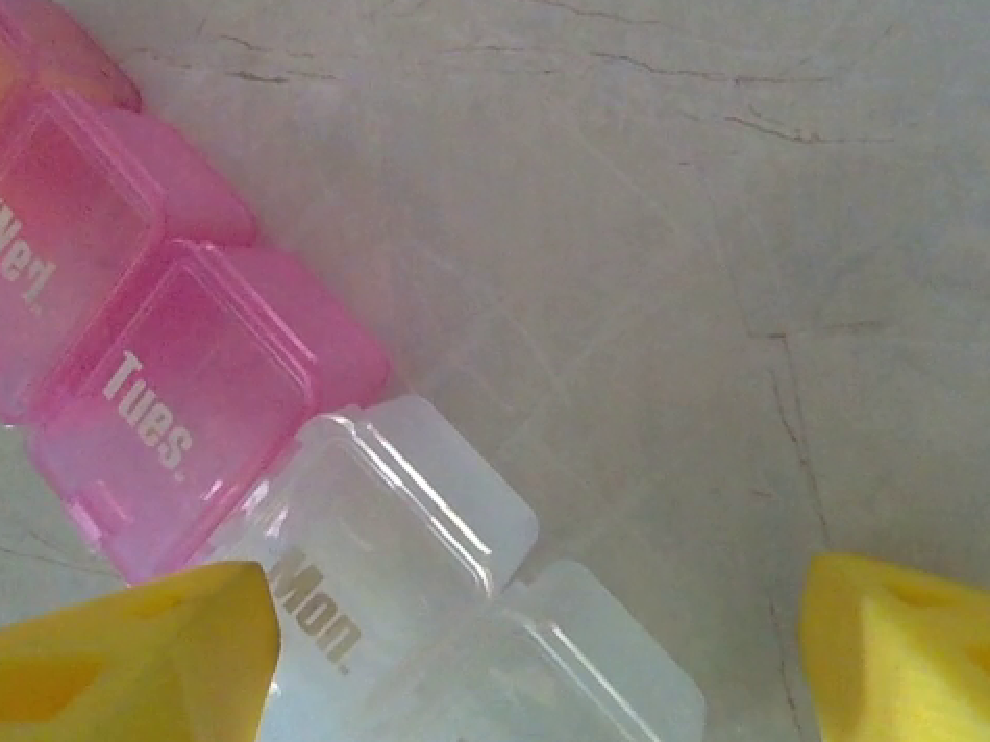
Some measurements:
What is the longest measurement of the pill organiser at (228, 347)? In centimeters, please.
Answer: 4.2 cm
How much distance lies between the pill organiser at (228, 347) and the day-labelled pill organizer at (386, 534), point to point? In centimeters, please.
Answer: 2.8 cm
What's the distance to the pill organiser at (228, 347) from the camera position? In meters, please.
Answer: 0.095 m
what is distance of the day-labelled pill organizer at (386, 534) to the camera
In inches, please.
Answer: 3.7 in
